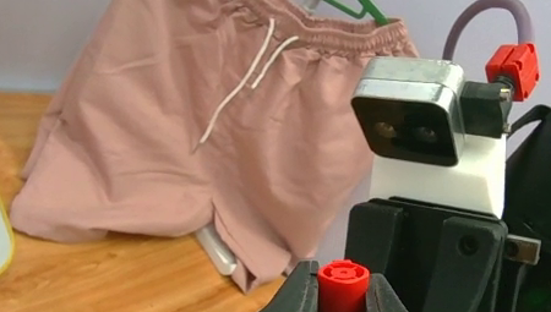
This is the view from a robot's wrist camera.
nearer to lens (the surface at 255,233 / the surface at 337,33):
The surface at 337,33.
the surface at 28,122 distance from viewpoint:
84.2 centimeters.
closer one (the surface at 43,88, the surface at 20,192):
The surface at 20,192.
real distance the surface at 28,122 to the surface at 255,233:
37.1 centimeters.
